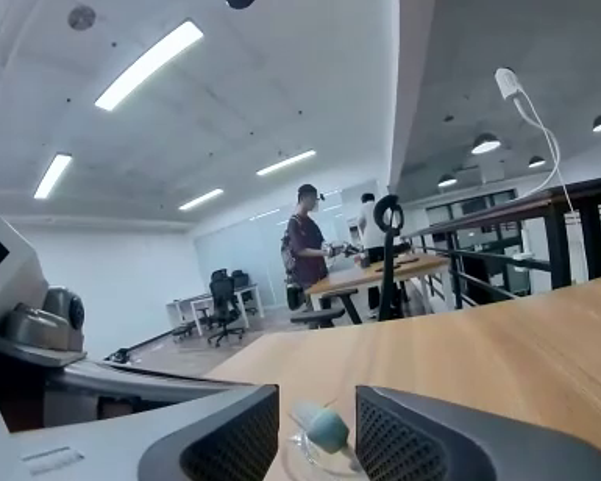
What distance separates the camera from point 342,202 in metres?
4.922

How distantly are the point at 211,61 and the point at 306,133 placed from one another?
2.404 metres

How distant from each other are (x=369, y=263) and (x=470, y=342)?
1.799 metres

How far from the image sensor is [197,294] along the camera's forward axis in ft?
18.909

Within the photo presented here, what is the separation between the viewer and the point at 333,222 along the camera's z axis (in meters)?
4.965

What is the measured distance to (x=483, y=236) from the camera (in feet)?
17.821

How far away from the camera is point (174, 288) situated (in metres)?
5.291

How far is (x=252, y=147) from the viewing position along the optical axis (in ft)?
15.366

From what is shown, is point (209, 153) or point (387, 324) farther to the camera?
point (209, 153)

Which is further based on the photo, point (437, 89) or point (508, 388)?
point (437, 89)

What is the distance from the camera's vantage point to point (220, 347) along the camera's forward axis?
328.1 centimetres

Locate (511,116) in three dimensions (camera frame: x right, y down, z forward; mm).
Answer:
(4442, -2832, 3729)

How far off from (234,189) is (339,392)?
6.092m

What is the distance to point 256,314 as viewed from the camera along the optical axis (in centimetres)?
501.4

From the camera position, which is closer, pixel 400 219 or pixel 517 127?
pixel 400 219

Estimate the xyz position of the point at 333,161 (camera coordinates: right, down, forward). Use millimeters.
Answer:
(706, -1750, 5089)

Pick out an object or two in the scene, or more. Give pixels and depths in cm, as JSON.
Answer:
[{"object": "cup", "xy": [341, 480], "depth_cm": 15.6}]

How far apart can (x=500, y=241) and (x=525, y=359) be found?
6.909m
